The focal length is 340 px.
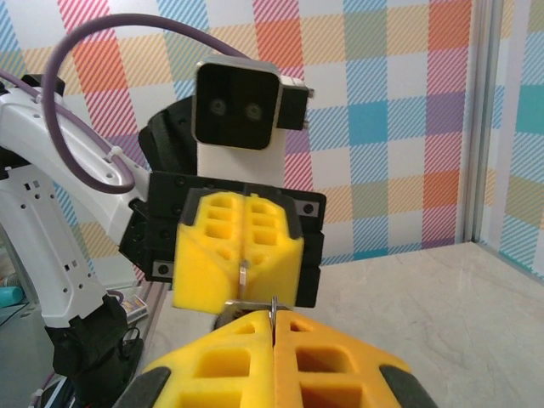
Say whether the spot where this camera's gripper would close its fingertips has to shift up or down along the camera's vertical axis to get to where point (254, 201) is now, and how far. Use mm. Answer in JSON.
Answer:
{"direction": "up", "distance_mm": 37}

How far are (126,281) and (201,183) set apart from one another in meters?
0.691

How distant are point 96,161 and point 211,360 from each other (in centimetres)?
28.9

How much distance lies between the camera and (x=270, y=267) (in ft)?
0.377

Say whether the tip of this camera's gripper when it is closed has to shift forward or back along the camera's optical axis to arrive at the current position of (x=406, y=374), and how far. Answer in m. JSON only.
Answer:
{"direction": "back", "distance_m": 0.031}

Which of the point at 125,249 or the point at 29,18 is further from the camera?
the point at 29,18

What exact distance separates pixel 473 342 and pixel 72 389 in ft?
1.952

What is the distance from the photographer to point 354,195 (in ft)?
2.522

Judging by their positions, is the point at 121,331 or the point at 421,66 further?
the point at 421,66

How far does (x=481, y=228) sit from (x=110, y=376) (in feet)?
2.697

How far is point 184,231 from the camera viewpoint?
12.3cm

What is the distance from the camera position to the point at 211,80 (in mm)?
163

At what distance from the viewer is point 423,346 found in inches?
19.53

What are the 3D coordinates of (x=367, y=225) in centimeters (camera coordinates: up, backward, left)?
(-4.9, -79.8, -23.8)

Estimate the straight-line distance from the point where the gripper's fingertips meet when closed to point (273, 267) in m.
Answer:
0.027

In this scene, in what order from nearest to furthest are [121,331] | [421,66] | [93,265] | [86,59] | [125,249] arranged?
[125,249], [121,331], [86,59], [421,66], [93,265]

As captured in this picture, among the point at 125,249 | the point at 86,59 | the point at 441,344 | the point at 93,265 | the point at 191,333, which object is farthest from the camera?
the point at 93,265

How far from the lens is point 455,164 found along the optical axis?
0.771 metres

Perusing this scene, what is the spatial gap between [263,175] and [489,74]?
28.29 inches

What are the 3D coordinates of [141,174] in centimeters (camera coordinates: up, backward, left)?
(2.9, -32.2, 12.2)

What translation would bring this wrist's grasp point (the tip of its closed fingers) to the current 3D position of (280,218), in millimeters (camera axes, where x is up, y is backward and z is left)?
(29, -56, -4)

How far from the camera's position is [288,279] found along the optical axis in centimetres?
12.4

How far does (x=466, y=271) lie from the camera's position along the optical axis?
0.663 m

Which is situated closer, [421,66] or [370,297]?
[370,297]

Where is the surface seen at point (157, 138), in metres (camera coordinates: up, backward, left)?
(0.049, -0.247, 0.082)

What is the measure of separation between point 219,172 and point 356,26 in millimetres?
605

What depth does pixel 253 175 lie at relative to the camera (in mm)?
196
